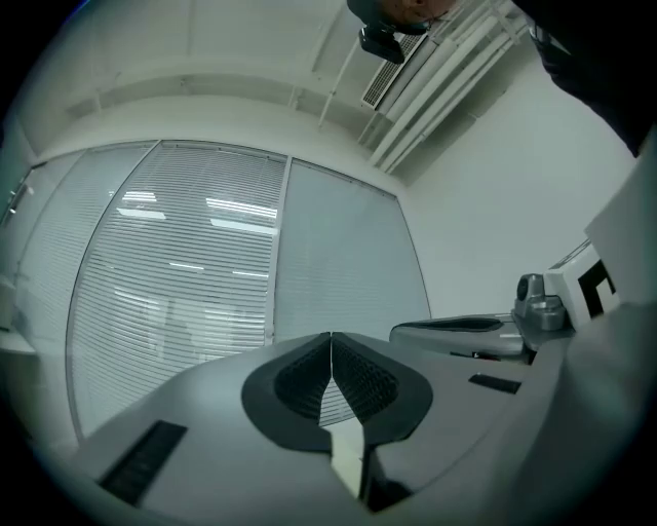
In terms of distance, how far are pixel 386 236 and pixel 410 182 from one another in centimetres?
100.5

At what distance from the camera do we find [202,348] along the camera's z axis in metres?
0.467

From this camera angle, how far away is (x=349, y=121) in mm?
1613

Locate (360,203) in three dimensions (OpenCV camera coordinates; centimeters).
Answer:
(24.8, -45.6, 119.9)

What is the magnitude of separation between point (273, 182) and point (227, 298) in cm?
75.8

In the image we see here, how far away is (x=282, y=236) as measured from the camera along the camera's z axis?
0.807 m

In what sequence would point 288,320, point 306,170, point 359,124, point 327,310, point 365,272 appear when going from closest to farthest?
1. point 288,320
2. point 327,310
3. point 365,272
4. point 306,170
5. point 359,124

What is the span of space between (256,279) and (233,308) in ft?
0.529

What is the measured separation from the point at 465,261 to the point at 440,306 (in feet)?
1.361

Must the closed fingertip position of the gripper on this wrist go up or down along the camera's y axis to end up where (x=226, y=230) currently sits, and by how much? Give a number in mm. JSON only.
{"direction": "up", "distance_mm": 202}

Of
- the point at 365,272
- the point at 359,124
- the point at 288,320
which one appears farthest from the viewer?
the point at 359,124

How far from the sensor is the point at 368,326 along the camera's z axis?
2.674ft

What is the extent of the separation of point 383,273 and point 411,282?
0.294 metres

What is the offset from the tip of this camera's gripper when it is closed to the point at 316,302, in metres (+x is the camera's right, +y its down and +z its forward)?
(-0.075, 0.158, 0.645)

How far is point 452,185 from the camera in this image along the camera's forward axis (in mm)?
1134

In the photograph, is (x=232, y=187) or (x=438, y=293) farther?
(x=438, y=293)

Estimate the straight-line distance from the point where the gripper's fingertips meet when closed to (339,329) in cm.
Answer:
70.1

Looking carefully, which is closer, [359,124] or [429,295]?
[429,295]

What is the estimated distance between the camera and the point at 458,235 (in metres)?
1.061

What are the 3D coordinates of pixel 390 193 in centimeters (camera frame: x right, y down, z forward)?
(61.9, -68.4, 146.0)

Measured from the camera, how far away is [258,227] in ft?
2.513

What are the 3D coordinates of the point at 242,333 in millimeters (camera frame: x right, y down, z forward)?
(-364, 306, 562)

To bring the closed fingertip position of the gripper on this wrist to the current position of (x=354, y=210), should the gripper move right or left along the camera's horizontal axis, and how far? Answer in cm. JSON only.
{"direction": "right", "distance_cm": 17.7}

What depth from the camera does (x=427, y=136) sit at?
115.4 cm

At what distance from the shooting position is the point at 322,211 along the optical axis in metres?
0.995

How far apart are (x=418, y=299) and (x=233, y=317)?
1.197 m

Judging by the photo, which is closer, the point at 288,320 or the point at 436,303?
the point at 288,320
